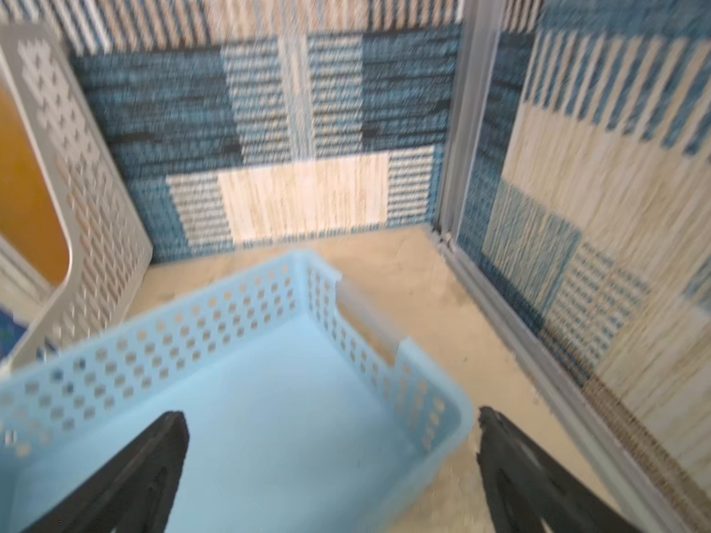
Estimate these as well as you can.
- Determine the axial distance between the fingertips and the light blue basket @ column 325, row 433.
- about 11 cm
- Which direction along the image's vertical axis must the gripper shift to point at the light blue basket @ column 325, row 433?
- down
